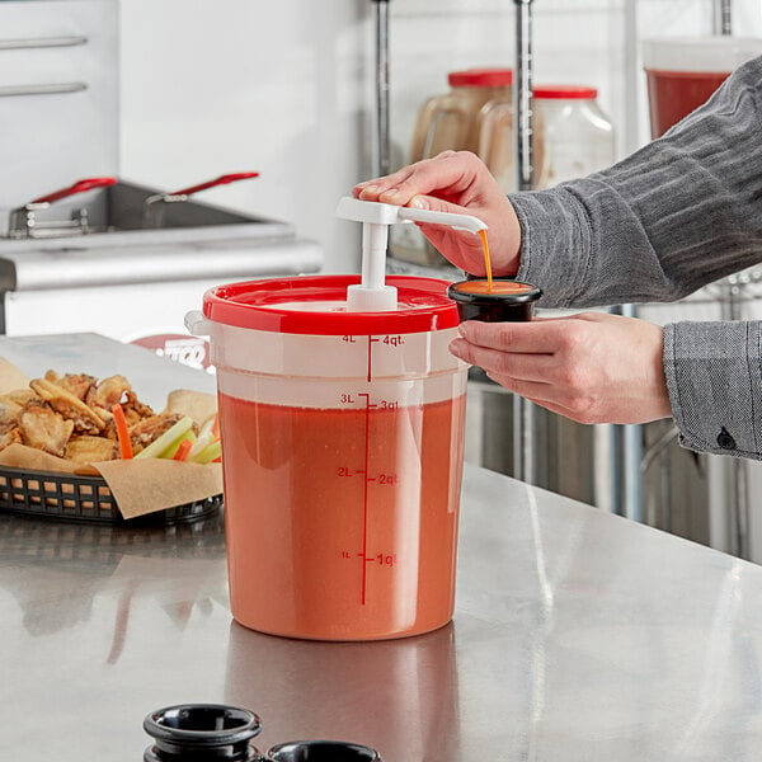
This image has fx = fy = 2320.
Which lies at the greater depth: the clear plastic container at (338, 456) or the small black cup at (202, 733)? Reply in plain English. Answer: Checking the clear plastic container at (338, 456) against the small black cup at (202, 733), the farther from the camera turns out to be the clear plastic container.
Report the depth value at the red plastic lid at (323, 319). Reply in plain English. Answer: The camera is separated from the red plastic lid at (323, 319) by 1.45 metres.
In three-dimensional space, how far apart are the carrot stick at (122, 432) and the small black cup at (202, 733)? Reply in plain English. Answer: The distance of the carrot stick at (122, 432) from the small black cup at (202, 733) is about 0.53 metres.
